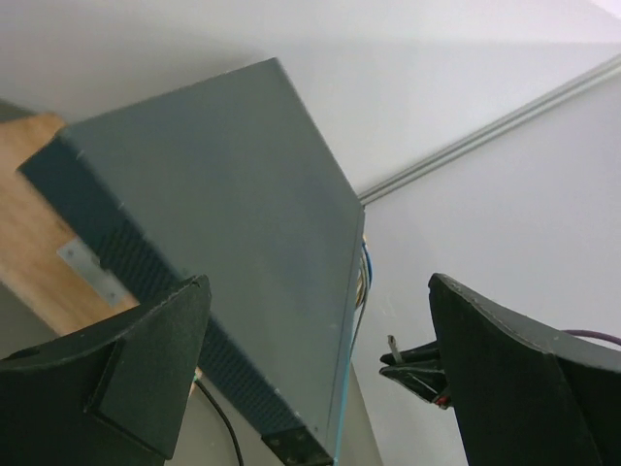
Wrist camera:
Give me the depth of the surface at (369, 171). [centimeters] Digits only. 102.2
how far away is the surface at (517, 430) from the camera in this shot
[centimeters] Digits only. 8.0
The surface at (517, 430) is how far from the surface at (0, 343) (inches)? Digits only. 19.7
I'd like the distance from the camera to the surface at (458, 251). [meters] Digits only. 0.964
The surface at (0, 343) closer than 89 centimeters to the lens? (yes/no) yes
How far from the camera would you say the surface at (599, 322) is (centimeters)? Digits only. 78.7
